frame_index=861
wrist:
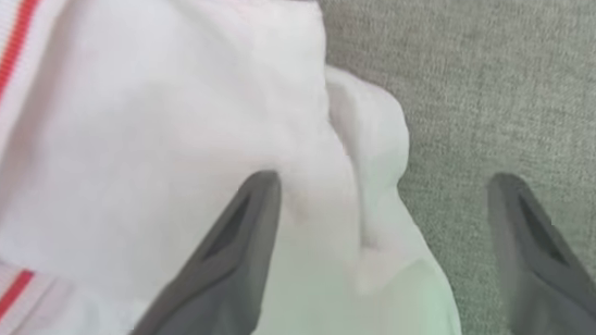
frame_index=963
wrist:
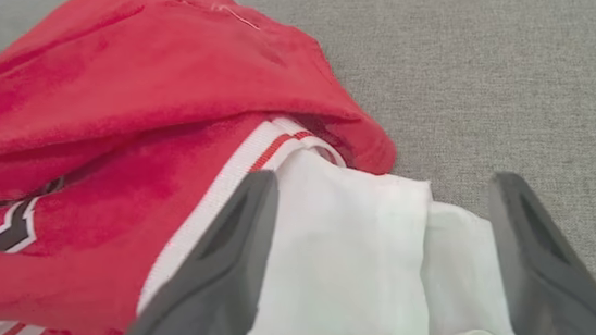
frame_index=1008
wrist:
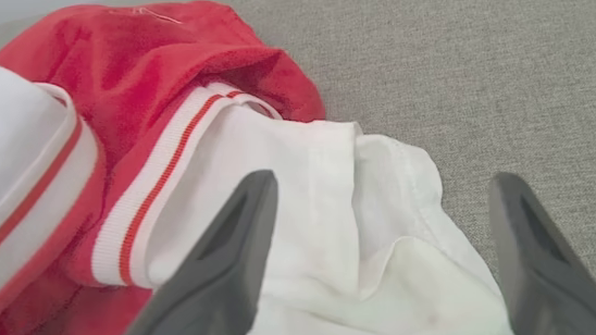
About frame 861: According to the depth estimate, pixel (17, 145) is 4 inches from the camera.
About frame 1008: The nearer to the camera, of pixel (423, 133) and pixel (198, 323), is pixel (198, 323).
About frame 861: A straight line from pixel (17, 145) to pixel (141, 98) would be 1 inch long.
